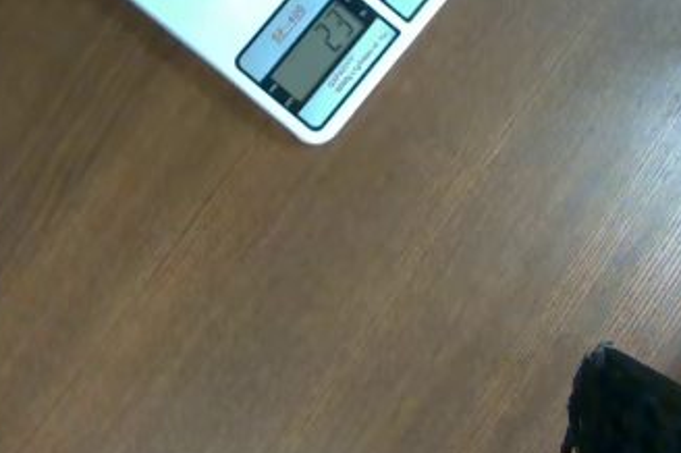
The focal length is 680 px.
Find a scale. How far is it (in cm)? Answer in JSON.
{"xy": [302, 3], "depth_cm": 34.1}
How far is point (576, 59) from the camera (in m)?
0.35
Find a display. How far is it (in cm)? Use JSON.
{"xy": [335, 32], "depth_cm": 34.2}
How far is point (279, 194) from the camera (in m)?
0.35
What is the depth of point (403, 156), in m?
0.35
